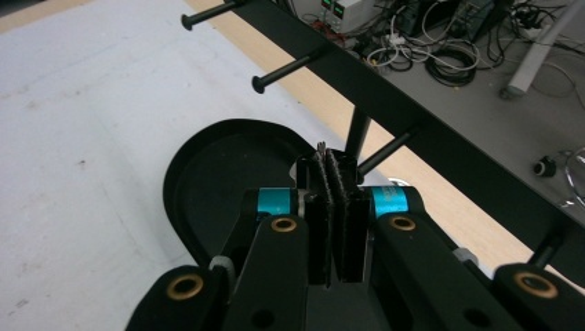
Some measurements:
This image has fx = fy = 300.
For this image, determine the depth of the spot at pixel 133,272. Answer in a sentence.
In this image, the depth of the spot at pixel 133,272 is roughly 28.0 centimeters.
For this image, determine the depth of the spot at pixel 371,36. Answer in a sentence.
In this image, the depth of the spot at pixel 371,36 is roughly 145.4 centimeters.
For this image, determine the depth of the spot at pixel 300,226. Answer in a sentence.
In this image, the depth of the spot at pixel 300,226 is roughly 7.0 centimeters.
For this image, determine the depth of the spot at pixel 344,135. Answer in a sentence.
In this image, the depth of the spot at pixel 344,135 is roughly 37.3 centimeters.
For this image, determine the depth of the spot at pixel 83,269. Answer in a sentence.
In this image, the depth of the spot at pixel 83,269 is roughly 28.1 centimeters.
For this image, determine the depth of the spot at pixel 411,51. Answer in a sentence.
In this image, the depth of the spot at pixel 411,51 is roughly 141.4 centimeters.
